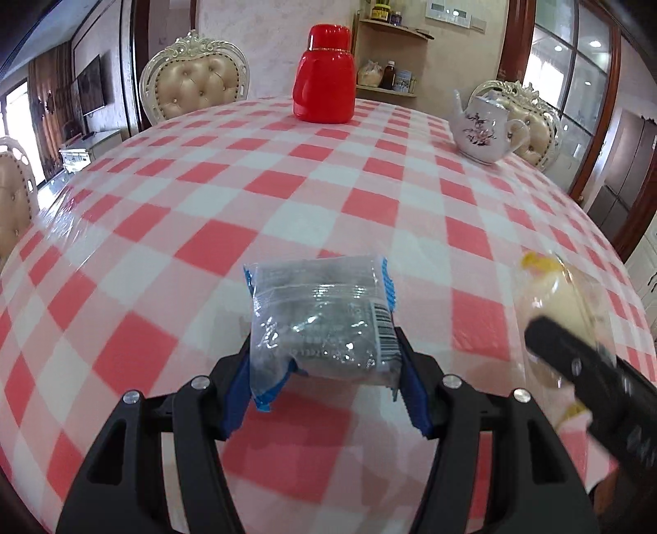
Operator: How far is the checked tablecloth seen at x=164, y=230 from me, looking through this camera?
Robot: 8.1 inches
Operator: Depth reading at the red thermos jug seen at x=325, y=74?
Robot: 15.6 inches
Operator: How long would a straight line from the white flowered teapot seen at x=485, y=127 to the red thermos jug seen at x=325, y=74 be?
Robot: 13.3 inches
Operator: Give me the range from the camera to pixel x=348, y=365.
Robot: 3.5 inches
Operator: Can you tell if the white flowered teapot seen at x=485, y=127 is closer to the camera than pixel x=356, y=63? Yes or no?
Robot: yes
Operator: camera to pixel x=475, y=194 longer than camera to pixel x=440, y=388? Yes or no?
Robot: yes
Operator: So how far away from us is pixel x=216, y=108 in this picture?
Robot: 23.7 inches
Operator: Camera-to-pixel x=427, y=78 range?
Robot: 39.4 inches
